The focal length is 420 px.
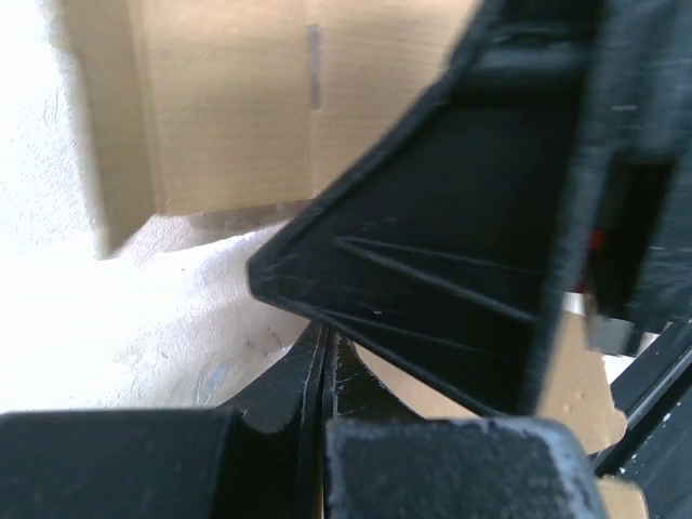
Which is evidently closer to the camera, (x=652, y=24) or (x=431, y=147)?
(x=652, y=24)

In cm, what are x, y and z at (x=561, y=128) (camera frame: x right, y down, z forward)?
(3.3, -2.1, 6.6)

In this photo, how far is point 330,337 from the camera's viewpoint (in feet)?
0.413

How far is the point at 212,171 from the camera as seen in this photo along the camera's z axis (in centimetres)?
14.0

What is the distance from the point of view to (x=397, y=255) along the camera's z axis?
93 mm

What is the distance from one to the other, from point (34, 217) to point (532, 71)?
0.539ft

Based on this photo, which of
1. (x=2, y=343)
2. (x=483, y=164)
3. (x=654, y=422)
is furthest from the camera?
(x=654, y=422)

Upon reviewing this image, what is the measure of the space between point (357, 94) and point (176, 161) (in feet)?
0.246

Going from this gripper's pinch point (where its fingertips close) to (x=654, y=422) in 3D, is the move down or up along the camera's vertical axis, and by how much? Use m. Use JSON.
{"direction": "down", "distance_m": 0.079}

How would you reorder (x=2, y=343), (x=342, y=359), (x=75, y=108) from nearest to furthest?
1. (x=342, y=359)
2. (x=2, y=343)
3. (x=75, y=108)

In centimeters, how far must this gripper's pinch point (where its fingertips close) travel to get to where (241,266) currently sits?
5.2

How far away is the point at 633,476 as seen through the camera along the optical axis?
0.821ft

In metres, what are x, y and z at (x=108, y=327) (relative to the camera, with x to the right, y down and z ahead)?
(-0.089, 0.023, 0.152)

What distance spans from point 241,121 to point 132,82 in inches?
1.33

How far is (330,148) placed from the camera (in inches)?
6.55

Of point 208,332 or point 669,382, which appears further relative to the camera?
point 669,382

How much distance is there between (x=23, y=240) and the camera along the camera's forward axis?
145 millimetres

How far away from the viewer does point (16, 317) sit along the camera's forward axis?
0.141m

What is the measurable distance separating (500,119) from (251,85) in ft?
0.325

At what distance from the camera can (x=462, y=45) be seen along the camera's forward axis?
0.063 metres

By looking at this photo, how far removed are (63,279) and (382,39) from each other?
150mm

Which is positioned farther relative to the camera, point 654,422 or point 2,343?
point 654,422

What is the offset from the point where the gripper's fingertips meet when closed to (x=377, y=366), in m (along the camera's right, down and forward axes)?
(0.019, 0.022, 0.043)

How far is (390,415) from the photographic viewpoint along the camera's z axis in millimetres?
73

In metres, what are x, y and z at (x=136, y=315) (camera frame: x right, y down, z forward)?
(-0.081, 0.019, 0.156)

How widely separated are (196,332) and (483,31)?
14.4 centimetres

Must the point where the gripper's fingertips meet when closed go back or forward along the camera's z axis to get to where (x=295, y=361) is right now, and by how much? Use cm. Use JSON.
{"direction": "back", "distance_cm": 4.4}
